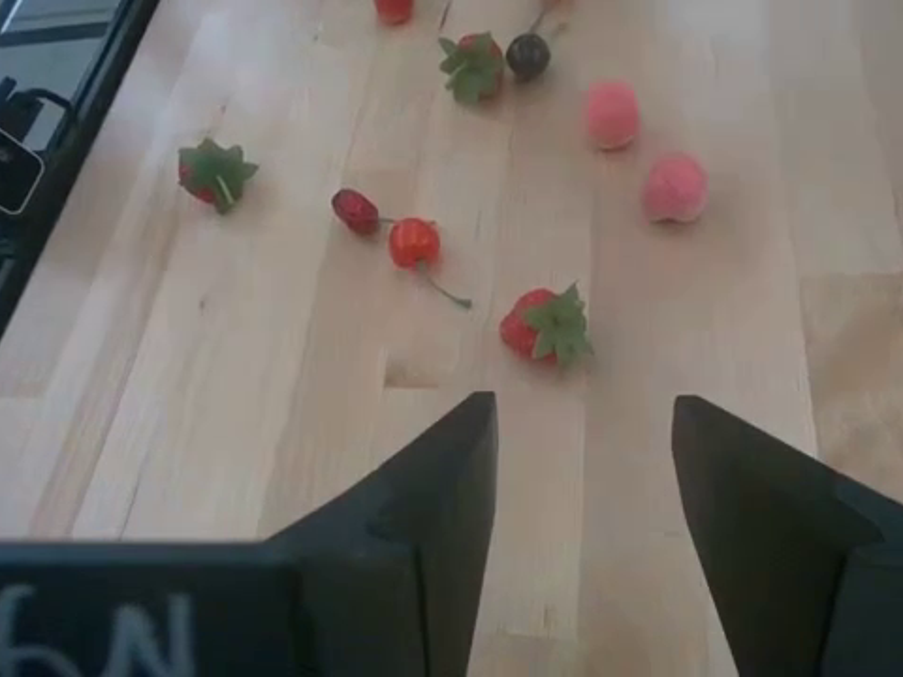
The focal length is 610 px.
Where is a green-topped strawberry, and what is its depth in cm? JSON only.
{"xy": [213, 168], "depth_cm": 32.8}
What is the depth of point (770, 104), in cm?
31.8
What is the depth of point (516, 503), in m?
0.25
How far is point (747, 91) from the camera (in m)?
0.32
